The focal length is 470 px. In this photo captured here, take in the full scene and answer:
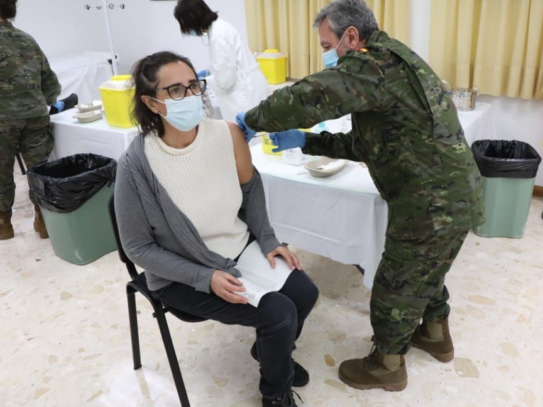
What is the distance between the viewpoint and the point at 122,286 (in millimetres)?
2610

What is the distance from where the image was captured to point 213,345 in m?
2.14

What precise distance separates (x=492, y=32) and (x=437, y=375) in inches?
92.6

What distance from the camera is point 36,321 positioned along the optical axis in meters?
2.41

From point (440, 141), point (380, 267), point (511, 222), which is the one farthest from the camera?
point (511, 222)

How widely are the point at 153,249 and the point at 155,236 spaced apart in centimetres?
6

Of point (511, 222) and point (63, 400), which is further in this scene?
point (511, 222)

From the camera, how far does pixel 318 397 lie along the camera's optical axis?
1.83m

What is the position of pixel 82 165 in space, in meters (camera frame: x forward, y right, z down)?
(2.91, -1.07, -0.23)

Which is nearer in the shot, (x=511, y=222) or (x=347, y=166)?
(x=347, y=166)

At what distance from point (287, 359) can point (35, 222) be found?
7.30ft

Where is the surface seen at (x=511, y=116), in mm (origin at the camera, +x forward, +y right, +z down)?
(3196, 1752, -633)

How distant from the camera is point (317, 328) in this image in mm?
2186

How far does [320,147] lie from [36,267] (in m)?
1.91

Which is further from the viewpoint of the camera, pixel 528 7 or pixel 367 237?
pixel 528 7

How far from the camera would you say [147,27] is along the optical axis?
5359 millimetres

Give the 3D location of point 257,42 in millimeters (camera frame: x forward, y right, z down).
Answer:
(4274, -113, -1477)

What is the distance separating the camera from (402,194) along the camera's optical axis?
59.3 inches

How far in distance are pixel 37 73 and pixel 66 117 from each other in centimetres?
43

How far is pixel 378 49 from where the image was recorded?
1.36m

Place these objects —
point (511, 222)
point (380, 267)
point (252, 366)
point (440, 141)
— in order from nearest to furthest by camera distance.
1. point (440, 141)
2. point (380, 267)
3. point (252, 366)
4. point (511, 222)

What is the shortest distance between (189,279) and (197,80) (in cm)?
64

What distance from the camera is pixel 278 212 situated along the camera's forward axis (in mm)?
2174
